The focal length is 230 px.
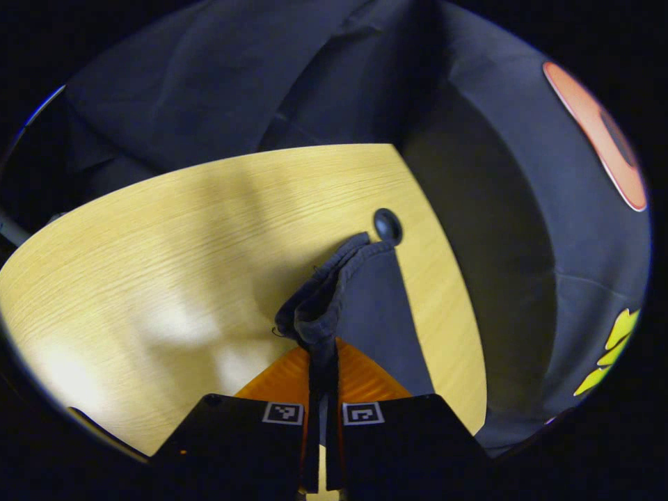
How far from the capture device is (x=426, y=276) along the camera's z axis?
348 mm

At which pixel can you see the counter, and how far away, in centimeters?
(163,251), 16.8 centimeters

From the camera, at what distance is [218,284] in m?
0.187

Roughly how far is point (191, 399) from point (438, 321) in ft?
1.243

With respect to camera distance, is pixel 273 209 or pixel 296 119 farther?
pixel 296 119

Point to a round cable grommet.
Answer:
(387, 225)

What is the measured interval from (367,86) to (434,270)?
411 mm

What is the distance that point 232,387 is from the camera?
0.532 feet

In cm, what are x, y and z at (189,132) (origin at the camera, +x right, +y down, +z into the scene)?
(-38.4, -36.4, 42.5)

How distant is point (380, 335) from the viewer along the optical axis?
25.2 centimetres

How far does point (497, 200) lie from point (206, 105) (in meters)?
0.643

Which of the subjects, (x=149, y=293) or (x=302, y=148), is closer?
(x=149, y=293)

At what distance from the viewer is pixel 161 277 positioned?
0.528 feet

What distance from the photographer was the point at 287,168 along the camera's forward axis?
265 mm

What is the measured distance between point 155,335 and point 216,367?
68 millimetres

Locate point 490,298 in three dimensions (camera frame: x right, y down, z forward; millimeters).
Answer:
(287, 98, 325)

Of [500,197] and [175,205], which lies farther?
[500,197]

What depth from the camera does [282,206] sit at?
248mm

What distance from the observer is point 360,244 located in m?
0.277
